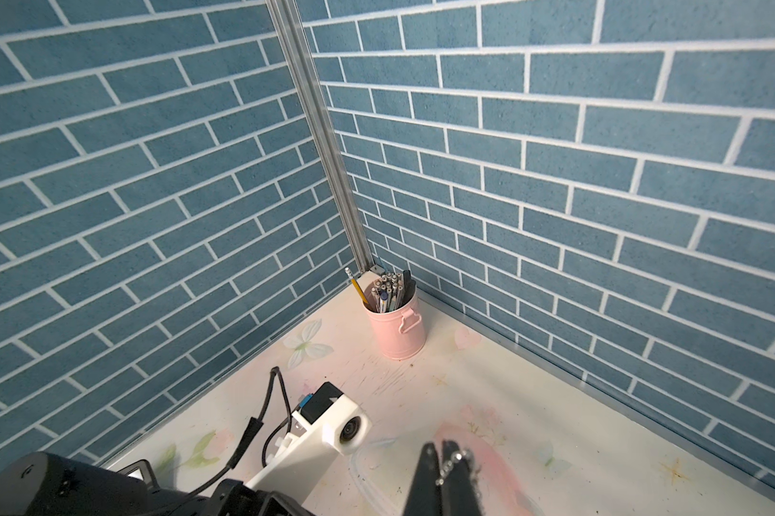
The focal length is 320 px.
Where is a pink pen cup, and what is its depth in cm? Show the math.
Position in the image: (397, 327)
Opposite edges: (375, 337), (422, 319)
Span in the image = √((422 - 375)² + (337 - 319)²) = 50 px
Actual span ≈ 8.6 cm
Distance = focal length × actual span / span in the image = 320 × 8.6 / 50 = 55.0 cm
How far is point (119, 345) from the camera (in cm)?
52.4
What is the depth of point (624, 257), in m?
0.371
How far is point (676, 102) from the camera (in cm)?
27.1
